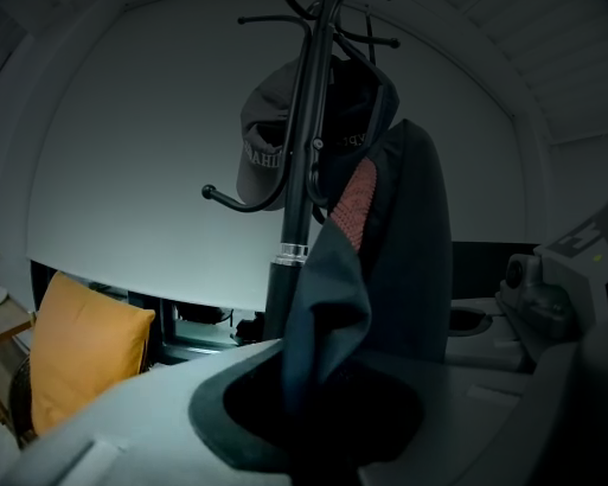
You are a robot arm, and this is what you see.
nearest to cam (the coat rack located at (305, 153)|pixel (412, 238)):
pixel (412, 238)
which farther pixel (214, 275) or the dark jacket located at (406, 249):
pixel (214, 275)
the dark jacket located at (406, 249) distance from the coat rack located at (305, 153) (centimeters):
15
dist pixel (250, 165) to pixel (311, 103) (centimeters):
13
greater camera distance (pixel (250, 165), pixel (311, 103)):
pixel (250, 165)
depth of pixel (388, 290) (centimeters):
10
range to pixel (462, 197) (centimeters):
75
